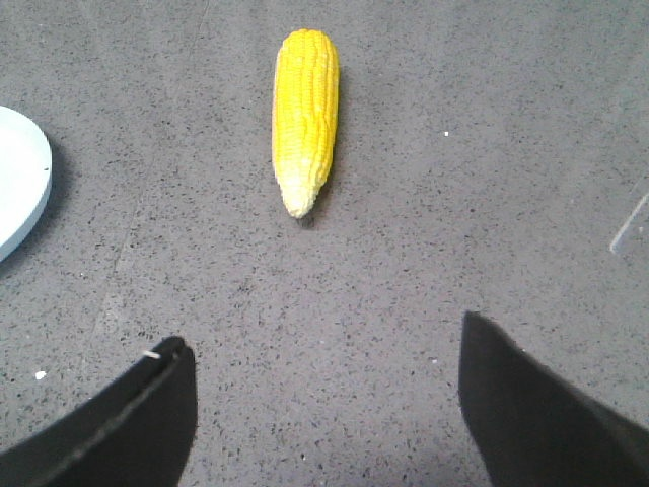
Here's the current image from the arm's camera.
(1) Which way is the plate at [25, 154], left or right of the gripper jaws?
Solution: Left
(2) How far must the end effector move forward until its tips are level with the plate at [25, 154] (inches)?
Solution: 10.5 inches
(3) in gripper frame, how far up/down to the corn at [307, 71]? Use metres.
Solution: Up: 0.052 metres
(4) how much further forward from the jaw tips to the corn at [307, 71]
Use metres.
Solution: 0.296 metres
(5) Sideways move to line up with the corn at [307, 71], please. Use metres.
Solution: Left: 0.015 metres
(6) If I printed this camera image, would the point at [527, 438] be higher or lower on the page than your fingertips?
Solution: Lower
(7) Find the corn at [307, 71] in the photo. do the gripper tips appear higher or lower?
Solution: Lower
